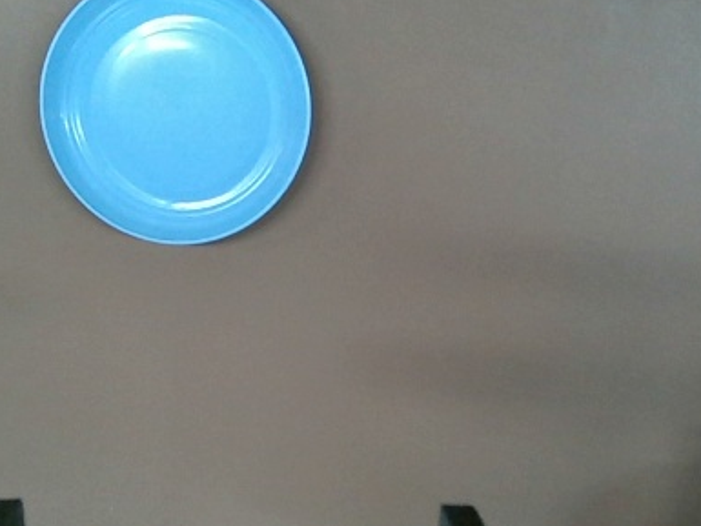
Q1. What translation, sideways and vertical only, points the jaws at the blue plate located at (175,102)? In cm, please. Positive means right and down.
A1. -6.8, -13.8

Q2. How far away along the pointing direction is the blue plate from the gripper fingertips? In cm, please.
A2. 38.3

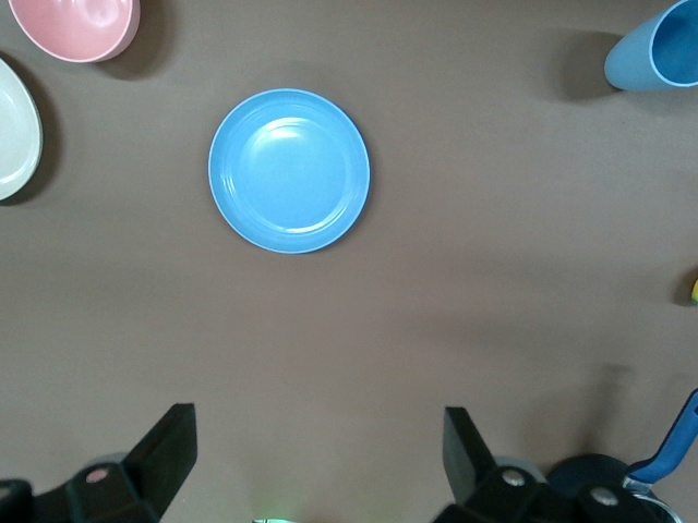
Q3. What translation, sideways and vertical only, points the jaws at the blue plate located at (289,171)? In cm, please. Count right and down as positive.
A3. -6.4, -13.2

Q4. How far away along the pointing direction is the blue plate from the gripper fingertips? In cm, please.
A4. 38.7

